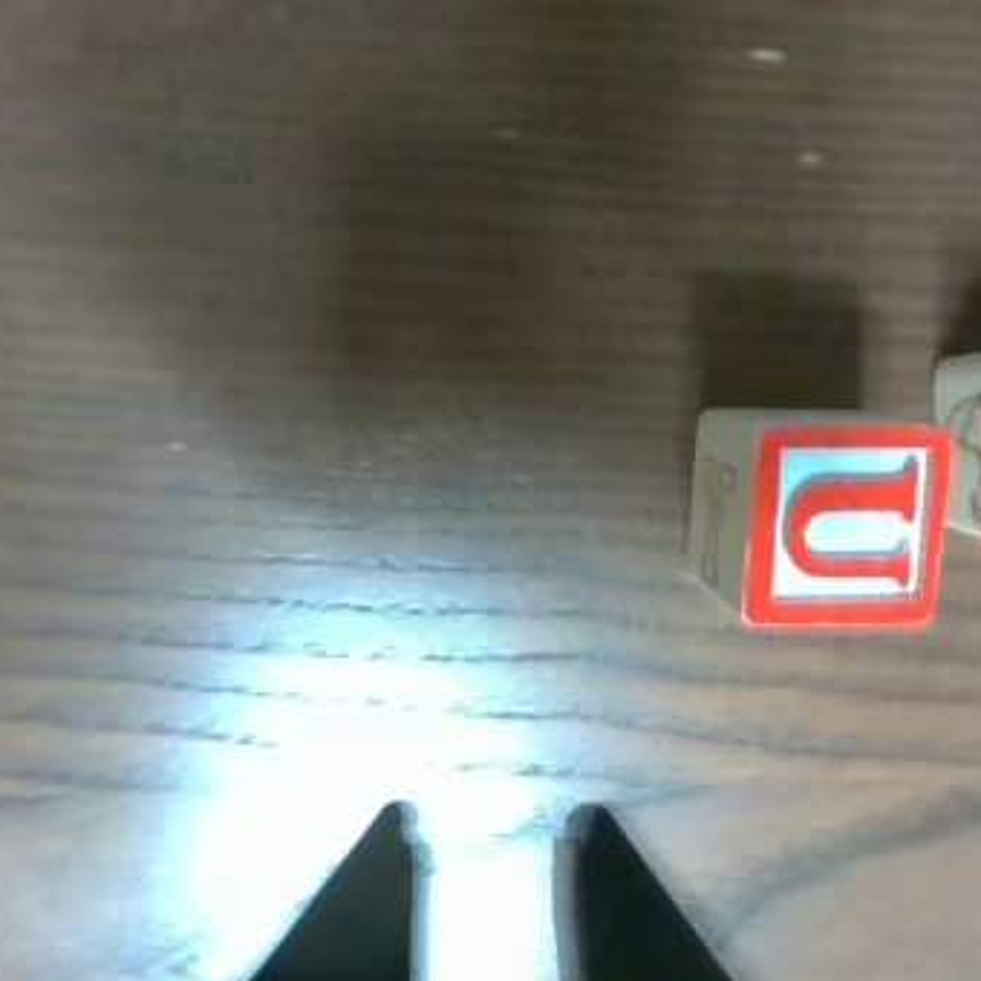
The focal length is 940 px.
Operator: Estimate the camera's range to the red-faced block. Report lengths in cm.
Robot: 13.3 cm
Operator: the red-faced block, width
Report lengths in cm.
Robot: 3.8 cm
